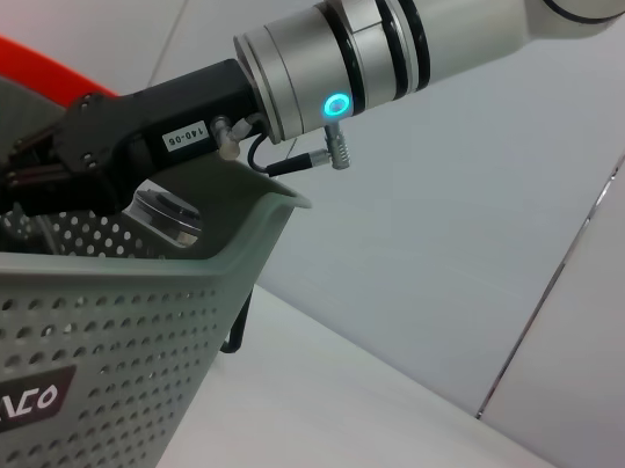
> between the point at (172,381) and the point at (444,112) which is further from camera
the point at (444,112)
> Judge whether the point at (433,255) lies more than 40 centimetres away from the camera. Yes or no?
yes
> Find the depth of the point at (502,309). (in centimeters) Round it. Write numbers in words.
eighty-nine centimetres
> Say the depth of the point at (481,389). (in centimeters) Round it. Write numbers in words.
eighty-nine centimetres
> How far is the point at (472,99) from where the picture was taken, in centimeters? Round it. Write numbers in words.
ninety-two centimetres
